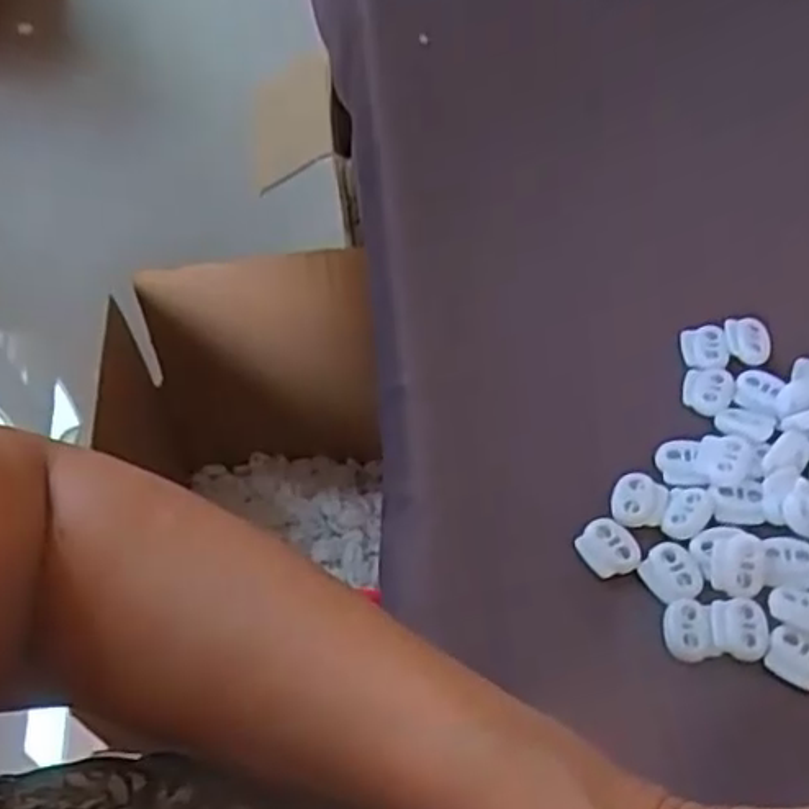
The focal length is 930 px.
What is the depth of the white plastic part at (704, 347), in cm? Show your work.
Edge pixels: (680, 347), (728, 347)
Actual size: about 2.0 cm
Apparent size = 728 - 680 = 48 px
Depth = focal length * actual size / apparent size = 930 * 2.0 / 48 = 38.8 cm
